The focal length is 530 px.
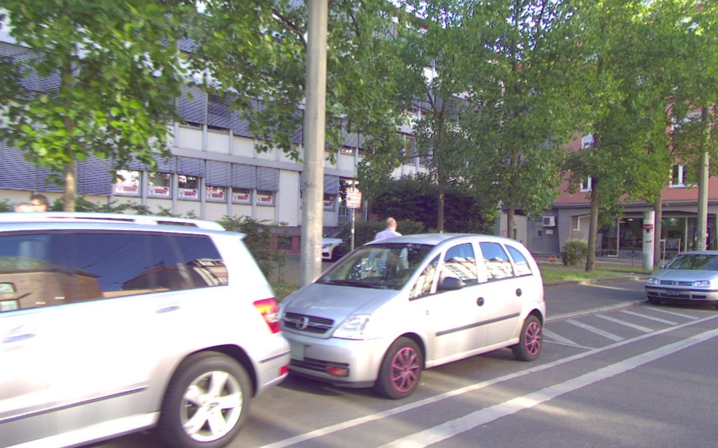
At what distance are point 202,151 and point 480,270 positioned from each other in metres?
20.7

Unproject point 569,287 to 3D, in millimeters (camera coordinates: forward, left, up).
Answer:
(16255, -6272, -1826)

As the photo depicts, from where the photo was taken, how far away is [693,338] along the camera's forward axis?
869 centimetres

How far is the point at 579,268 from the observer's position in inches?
881

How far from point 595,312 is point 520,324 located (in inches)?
232

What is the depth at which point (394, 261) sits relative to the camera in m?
7.25

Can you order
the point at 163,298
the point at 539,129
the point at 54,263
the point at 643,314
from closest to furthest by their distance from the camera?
the point at 54,263
the point at 163,298
the point at 643,314
the point at 539,129

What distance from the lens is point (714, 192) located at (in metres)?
33.1

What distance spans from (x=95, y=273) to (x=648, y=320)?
34.8 ft

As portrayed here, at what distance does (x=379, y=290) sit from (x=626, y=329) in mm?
6242

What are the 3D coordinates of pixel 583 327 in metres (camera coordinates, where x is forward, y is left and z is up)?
(9.52, -3.92, -1.76)

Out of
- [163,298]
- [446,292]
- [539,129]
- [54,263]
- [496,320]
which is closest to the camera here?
[54,263]

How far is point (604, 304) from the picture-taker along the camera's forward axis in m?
13.2

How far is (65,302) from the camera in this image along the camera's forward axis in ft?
9.92

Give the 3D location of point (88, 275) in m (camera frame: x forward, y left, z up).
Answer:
(3.12, 1.65, -0.30)

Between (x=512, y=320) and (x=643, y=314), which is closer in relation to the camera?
(x=512, y=320)

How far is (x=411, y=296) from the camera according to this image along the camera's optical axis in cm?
528

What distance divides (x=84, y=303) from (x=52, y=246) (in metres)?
0.40

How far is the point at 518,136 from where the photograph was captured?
1589 centimetres

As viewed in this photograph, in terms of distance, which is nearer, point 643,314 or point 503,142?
point 643,314

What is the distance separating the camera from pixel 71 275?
3.15 metres

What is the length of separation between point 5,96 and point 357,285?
738 centimetres

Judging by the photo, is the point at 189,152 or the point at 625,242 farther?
the point at 625,242
